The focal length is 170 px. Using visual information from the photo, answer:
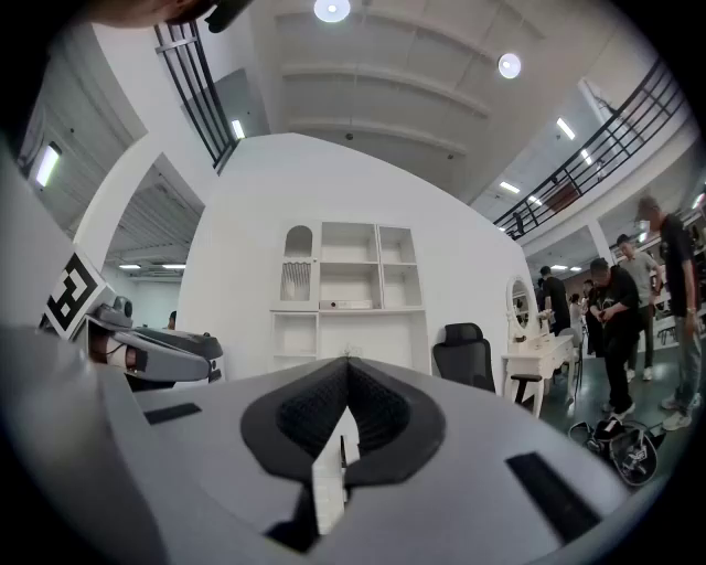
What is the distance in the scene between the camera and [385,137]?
3760 mm

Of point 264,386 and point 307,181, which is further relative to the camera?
point 307,181

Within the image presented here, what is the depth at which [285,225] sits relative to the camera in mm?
1111

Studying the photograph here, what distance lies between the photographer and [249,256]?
1.248m

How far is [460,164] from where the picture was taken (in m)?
4.258

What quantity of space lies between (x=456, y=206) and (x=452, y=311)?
1.384 metres

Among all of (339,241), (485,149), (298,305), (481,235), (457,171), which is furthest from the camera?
(457,171)

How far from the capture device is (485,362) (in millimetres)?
1097

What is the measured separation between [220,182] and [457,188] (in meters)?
6.316

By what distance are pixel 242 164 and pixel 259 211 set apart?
2.948ft

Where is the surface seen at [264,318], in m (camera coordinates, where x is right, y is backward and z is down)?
(-0.649, -1.128, 0.293)

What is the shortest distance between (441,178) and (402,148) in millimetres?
1775

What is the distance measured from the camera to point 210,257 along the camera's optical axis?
1193mm

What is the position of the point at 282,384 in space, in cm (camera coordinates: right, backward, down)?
(-3.2, -6.7, 5.0)

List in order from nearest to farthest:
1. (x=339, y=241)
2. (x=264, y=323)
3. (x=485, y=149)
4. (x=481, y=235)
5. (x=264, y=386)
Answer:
(x=264, y=386) < (x=264, y=323) < (x=339, y=241) < (x=481, y=235) < (x=485, y=149)

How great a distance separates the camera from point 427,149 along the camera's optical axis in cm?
398.8

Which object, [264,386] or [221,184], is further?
[221,184]

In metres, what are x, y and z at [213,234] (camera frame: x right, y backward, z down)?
(-1.289, -1.259, -0.411)

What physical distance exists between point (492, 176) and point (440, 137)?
188.6 centimetres

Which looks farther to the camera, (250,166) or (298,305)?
(250,166)

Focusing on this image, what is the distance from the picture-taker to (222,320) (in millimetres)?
1070

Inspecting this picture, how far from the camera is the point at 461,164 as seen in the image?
166.34 inches

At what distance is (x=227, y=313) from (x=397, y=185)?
2120mm
